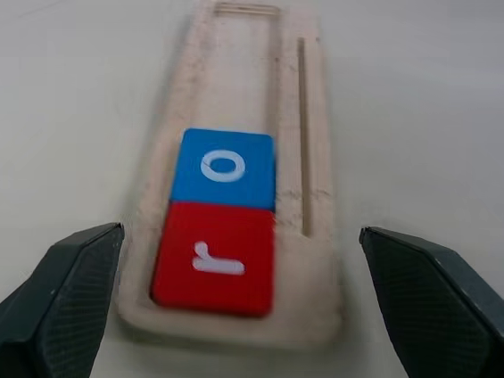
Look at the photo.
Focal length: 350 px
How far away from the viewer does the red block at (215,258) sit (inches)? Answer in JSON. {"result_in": 3.6}
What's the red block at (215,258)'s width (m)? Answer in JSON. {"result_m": 0.030}
